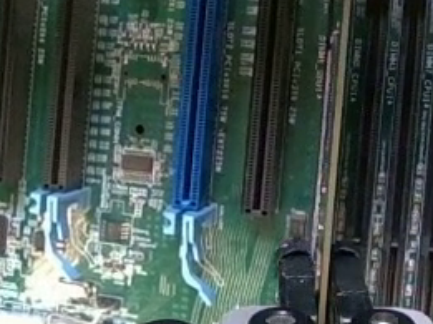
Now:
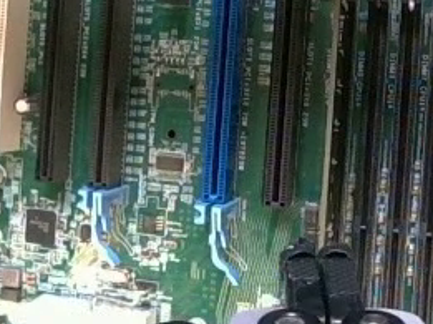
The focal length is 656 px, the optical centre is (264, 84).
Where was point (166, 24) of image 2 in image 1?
[136, 4]
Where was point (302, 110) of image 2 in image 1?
[289, 105]
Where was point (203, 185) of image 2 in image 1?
[174, 188]
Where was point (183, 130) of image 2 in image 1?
[153, 125]
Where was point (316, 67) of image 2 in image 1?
[306, 56]
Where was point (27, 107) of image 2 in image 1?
out of view
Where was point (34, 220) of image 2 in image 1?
out of view
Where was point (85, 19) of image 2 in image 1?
out of view
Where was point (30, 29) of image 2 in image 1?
out of view
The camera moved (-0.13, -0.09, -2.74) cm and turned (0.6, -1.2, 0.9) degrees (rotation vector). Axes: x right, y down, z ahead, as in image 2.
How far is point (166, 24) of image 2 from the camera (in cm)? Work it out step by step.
Match in image 1: (136, 4)
Lens distortion: small
Corrected for the turn = (136, 4) rotated by (-0.6, 1.2, -0.9) degrees = (149, 13)
Shift in x = 149 - 166 = -17 px
Pixels from centre = 149 - 264 = -115 px
Depth = (focal length · move right - pixels from centre · move ahead) / shift = (656 · (-0.13) - (-115) · (-2.74)) / (-17) = (-85.28 - 315.1) / (-17) = -400.38 / (-17) = 23.6 cm
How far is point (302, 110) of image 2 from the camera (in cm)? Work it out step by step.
Match in image 1: (289, 105)
Lens distortion: small
Corrected for the turn = (289, 105) rotated by (-0.6, 1.2, -0.9) degrees = (303, 111)
Shift in x = 303 - 302 = 1 px, too small to triangulate
Estimated depth ≈ 21.6 cm
